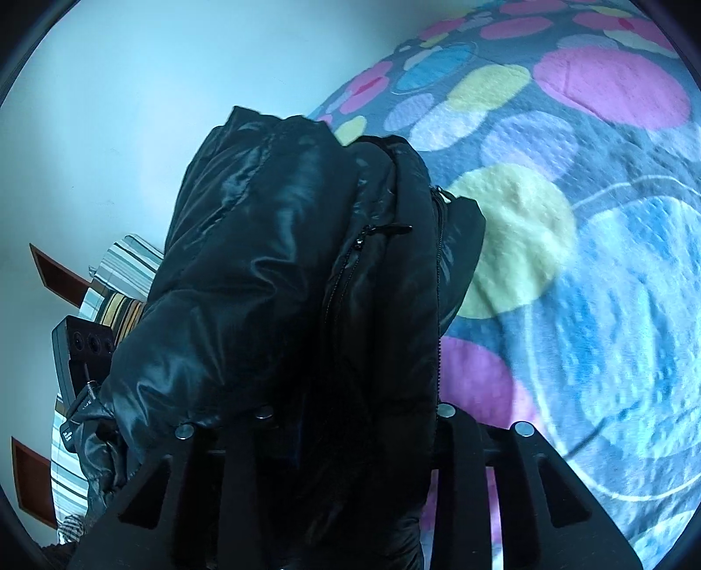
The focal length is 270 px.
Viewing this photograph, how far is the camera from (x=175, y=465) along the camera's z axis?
0.163 ft

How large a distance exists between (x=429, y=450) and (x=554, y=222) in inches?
4.73

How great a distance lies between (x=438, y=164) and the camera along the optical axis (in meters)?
0.19

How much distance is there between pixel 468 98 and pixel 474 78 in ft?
0.16

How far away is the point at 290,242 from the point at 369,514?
0.09m

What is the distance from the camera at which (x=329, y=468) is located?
0.252 ft

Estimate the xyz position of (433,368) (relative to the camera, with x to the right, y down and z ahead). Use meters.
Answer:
(0.025, 0.023, 0.079)

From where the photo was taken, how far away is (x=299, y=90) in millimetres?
572

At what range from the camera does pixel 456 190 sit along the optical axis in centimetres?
16.6

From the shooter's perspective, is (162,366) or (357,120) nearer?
(162,366)

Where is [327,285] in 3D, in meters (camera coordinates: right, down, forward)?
(-0.010, -0.003, 0.095)

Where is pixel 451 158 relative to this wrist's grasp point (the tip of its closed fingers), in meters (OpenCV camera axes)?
(0.074, -0.142, 0.053)

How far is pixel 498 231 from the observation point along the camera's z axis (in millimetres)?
128

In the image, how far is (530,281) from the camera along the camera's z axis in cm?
10.4

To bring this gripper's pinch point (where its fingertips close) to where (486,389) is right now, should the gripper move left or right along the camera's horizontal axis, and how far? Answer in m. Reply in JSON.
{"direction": "right", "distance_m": 0.055}

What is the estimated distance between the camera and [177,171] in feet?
2.50

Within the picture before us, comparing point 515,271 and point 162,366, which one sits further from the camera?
point 515,271

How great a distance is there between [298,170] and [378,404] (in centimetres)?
8.8

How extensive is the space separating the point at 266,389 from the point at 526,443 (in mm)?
87

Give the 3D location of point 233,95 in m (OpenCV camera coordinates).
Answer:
(-0.350, -0.572, 0.561)

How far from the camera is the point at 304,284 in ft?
0.29

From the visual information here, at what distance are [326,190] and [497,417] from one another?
11.3 centimetres

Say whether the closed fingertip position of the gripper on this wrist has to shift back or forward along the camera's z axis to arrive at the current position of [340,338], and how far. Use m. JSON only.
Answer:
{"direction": "back", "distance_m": 0.040}

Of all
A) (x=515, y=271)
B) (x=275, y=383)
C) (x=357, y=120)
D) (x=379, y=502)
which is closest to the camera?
(x=379, y=502)

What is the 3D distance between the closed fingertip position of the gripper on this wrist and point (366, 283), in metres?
0.05

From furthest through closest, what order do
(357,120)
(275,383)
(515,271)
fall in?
1. (357,120)
2. (515,271)
3. (275,383)

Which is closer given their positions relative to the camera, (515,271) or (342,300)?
(342,300)
